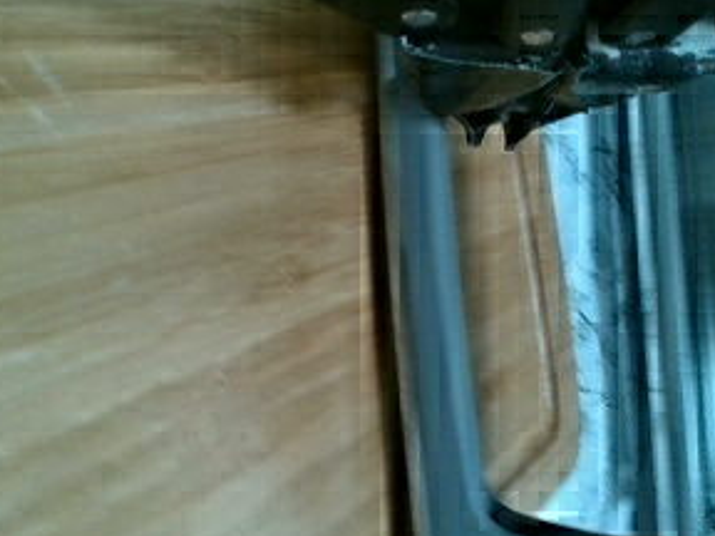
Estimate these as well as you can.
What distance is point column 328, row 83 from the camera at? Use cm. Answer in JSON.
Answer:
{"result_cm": 17.6}
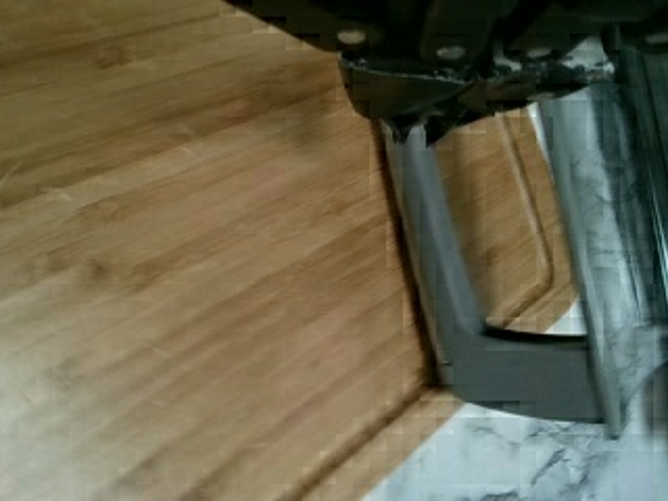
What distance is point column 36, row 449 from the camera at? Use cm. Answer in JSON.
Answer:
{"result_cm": 16.9}
